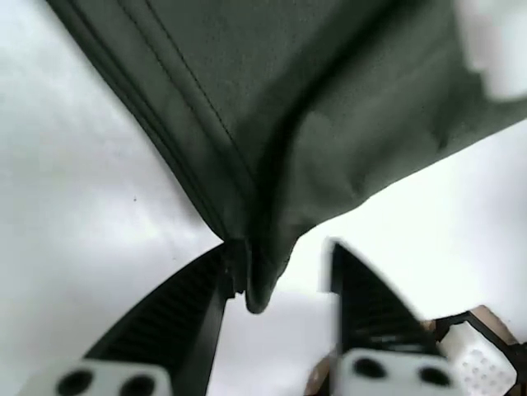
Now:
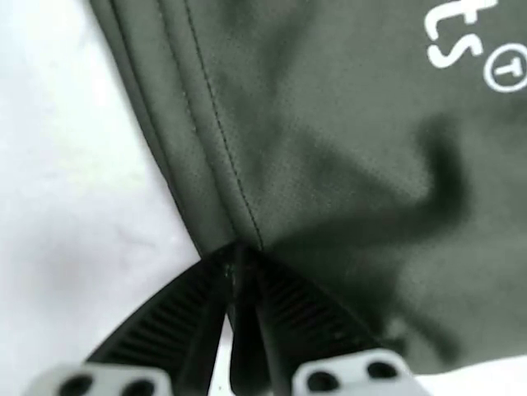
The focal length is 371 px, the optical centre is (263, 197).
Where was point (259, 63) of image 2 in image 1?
out of view
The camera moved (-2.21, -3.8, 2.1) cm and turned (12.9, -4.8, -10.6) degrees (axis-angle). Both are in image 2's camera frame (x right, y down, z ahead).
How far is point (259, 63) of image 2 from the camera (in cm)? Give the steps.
In image 1: out of view, so can't triangulate
Depth ~ 11.2 cm
